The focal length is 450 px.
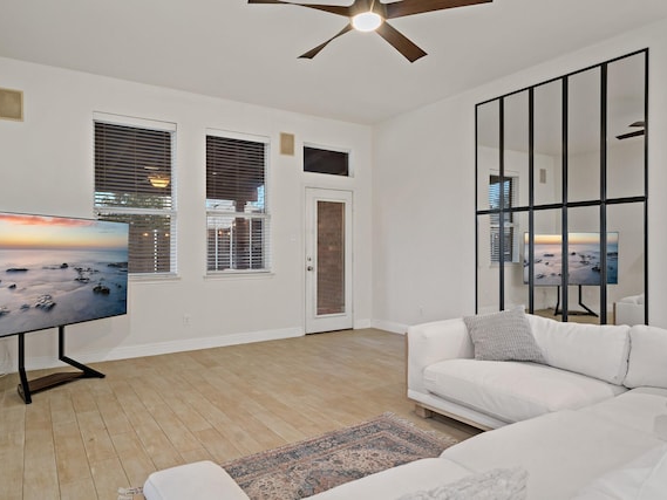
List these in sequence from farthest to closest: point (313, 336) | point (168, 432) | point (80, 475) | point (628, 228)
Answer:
point (313, 336) > point (628, 228) > point (168, 432) > point (80, 475)

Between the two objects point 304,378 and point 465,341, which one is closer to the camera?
point 465,341

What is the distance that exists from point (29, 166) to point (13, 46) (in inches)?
43.0

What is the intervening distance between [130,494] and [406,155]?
16.9 ft

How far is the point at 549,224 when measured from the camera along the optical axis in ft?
15.0

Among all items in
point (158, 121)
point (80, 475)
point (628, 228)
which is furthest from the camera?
point (158, 121)

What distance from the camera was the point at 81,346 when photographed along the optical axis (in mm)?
4653

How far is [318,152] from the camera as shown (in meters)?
6.45

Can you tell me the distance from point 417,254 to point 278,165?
2.19m

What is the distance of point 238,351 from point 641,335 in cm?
391

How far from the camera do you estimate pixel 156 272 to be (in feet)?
16.9

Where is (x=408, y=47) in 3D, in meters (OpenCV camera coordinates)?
(0.52, -1.41, 3.17)

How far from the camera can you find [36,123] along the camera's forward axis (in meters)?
4.45

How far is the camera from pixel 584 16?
144 inches

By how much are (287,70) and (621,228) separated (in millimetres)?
3489

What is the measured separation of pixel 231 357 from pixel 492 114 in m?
3.94

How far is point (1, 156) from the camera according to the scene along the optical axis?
14.1 ft

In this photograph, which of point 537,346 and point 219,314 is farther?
point 219,314

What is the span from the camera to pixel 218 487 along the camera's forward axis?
1.14 metres

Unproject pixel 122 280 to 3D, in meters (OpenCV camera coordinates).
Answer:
(-2.07, 0.30, 4.40)

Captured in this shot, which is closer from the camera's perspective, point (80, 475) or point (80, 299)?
point (80, 475)

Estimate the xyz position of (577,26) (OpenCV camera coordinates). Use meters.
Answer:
(2.01, -1.85, 3.80)

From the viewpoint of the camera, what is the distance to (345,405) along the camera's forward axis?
346 cm
